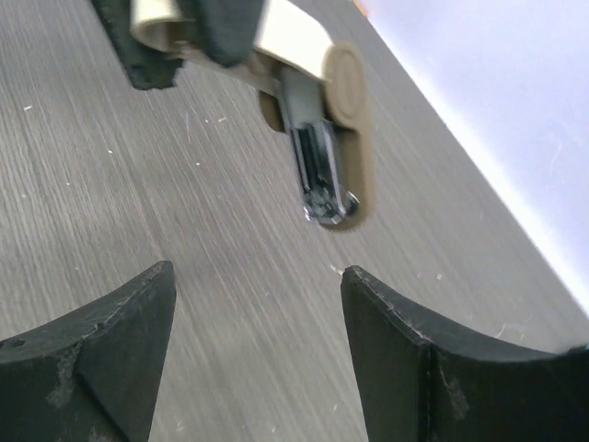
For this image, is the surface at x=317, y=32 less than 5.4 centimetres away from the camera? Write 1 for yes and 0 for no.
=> 0
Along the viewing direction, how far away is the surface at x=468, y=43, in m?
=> 0.588 metres
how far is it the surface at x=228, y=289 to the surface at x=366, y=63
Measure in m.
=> 0.433 metres
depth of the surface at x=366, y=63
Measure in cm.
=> 58.9 centimetres
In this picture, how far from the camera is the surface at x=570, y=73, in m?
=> 0.505 metres
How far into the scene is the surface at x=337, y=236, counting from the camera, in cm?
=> 38.0 centimetres
